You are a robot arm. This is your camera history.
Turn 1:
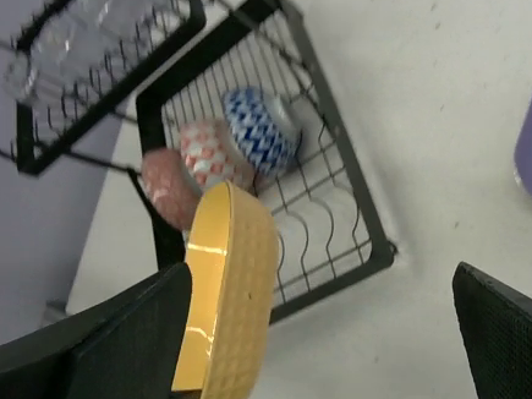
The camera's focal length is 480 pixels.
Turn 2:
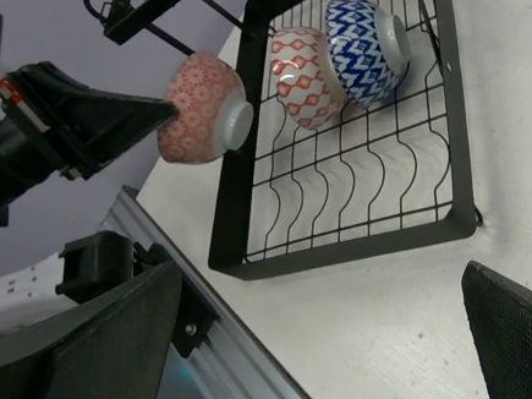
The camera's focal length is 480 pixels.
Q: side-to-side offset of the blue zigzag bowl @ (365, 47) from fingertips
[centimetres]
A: Right 4.0 centimetres.
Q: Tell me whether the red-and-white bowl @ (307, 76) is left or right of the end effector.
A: Left.
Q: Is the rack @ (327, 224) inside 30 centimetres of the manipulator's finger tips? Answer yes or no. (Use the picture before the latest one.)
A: No.
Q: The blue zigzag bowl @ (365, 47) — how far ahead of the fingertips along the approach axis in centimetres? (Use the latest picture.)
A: 30.5 centimetres.
